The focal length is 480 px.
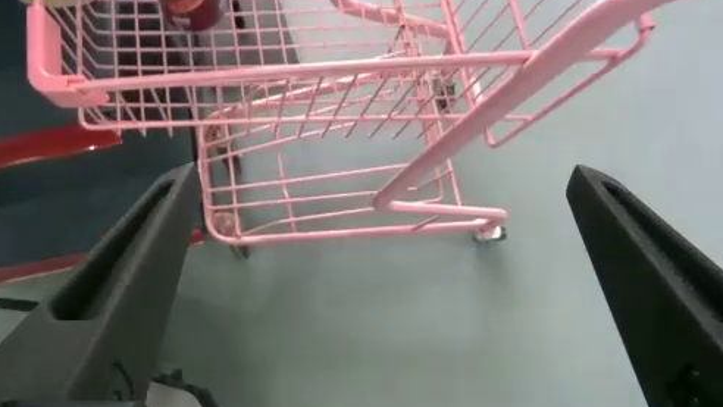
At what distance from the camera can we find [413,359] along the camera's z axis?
3.498 feet

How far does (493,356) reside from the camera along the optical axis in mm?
1084

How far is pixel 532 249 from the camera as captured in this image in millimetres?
1146

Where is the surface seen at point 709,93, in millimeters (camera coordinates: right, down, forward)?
(903, -287, 1283)

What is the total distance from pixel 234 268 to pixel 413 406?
491 millimetres

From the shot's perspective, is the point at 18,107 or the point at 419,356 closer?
the point at 18,107

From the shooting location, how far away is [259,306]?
3.466 ft

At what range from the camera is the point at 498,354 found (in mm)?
1086

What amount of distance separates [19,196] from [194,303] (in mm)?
409

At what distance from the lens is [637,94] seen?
1258 mm

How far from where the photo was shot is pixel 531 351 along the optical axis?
1095 millimetres

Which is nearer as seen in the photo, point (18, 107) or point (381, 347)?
point (18, 107)

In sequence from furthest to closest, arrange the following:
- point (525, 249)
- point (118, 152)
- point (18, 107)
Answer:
point (525, 249) → point (118, 152) → point (18, 107)

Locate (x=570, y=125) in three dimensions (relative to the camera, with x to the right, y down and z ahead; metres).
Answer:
(0.520, -0.194, 1.221)

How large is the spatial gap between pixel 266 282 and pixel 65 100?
75.0 centimetres

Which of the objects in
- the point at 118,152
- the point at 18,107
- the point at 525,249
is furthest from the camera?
the point at 525,249

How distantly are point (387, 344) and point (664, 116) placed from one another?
2.995 feet

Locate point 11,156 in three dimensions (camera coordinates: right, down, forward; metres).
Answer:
(-0.442, -0.059, 0.589)

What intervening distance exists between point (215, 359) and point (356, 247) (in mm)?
388

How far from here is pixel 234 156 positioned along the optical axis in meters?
1.085

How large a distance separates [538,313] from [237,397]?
0.690 meters

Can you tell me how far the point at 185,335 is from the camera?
1029mm
